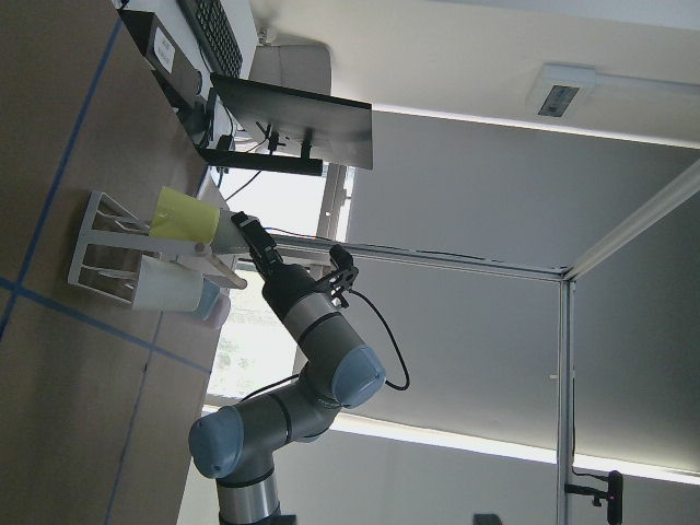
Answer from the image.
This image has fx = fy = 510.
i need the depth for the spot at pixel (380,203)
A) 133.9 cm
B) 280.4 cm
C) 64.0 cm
B)
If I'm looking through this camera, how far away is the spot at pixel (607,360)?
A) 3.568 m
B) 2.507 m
B)
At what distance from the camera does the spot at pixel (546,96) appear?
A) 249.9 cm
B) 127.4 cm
A)
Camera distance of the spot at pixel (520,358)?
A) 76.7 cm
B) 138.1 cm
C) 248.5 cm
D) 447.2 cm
C)
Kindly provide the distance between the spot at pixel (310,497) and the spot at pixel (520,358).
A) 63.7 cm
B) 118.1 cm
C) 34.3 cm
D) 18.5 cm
B)
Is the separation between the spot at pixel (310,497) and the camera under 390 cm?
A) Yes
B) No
A)
